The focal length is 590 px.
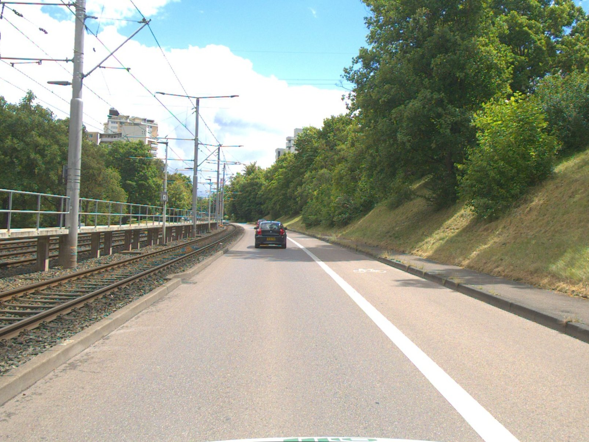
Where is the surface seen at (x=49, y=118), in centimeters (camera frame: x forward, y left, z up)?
(4514, 1853, 741)

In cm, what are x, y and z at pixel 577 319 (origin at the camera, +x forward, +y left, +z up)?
(843, -402, -134)

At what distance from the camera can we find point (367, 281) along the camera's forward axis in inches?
601

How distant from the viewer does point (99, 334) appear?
294 inches

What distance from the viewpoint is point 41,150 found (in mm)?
46034

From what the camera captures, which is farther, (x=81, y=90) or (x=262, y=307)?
(x=81, y=90)

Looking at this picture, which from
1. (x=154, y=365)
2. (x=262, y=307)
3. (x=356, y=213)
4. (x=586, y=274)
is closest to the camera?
(x=154, y=365)

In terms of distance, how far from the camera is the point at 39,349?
6863 millimetres

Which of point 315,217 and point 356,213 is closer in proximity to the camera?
point 356,213

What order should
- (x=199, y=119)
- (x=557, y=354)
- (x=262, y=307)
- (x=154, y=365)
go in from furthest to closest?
(x=199, y=119) > (x=262, y=307) > (x=557, y=354) > (x=154, y=365)

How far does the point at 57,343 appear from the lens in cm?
718

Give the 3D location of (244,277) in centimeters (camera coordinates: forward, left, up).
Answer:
(1589, 133, -144)

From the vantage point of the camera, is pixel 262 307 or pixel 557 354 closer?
pixel 557 354

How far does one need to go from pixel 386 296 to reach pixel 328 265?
8.37m

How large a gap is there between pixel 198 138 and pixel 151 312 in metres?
39.2

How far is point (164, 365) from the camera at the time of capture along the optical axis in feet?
20.9

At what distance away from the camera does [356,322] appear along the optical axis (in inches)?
355

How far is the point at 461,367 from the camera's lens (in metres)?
6.32

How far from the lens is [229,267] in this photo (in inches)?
751

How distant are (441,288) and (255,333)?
670cm

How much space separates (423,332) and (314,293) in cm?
468

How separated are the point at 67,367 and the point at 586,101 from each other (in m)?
26.4

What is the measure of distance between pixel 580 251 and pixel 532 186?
8.22m
